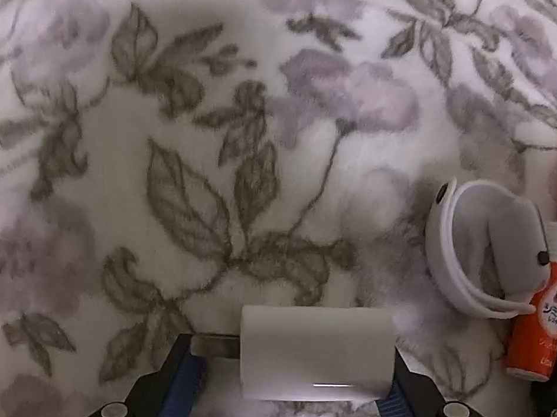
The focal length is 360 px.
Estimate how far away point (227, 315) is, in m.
0.131
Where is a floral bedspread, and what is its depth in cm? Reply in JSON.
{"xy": [175, 88], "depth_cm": 14.8}
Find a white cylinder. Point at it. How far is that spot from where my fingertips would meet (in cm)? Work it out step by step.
Where the fingertips would meet: pixel (280, 344), depth ~ 13.1 cm
White cylinder: pixel (297, 354), depth ~ 9.7 cm
Ahead = object depth - fingertip depth = 9.7 - 13.1 = -3.4 cm
Right of the fingertips ~ 0.5 cm
Down from the fingertips ~ -0.6 cm
Total distance = sqrt(ahead**2 + right**2 + down**2) = sqrt((-3.4)**2 + 0.5**2 + (-0.6)**2) = 3.5 cm
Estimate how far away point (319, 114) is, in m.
0.152
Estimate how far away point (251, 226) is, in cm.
13.9
